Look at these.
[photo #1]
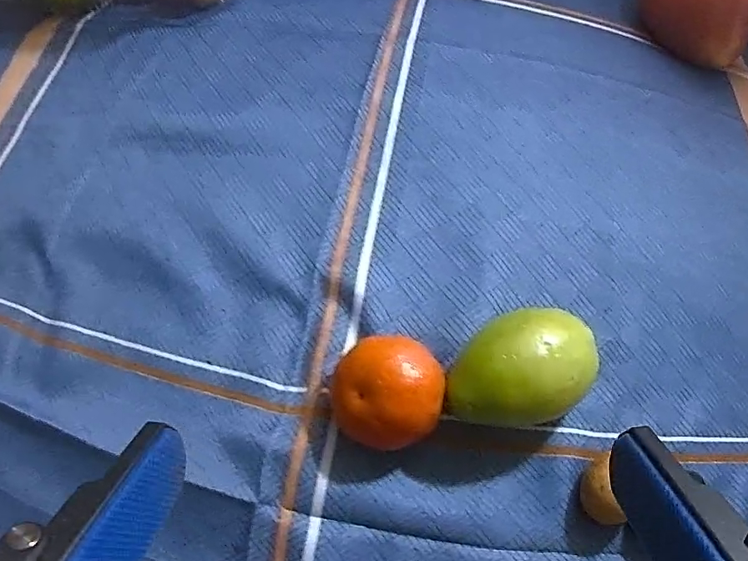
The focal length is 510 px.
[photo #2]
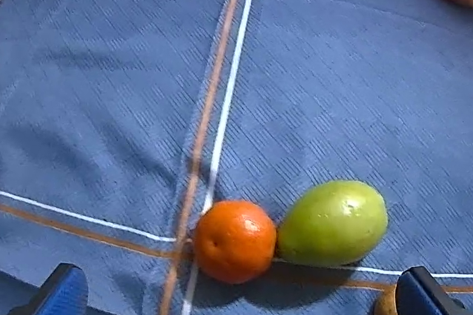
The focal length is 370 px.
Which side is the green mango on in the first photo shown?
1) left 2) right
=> 2
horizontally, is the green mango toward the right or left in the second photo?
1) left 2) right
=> 2
